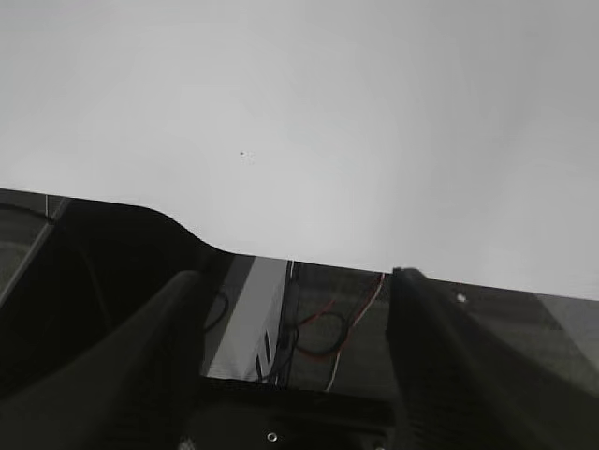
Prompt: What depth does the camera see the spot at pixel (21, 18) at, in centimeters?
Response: 27.3cm

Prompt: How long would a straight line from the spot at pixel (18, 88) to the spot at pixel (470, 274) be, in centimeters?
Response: 30.7cm

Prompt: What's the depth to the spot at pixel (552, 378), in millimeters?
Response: 73mm

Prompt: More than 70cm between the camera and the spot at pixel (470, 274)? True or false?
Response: false

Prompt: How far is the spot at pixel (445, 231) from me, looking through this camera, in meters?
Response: 0.289m

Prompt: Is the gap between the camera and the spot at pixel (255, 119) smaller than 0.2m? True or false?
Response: false

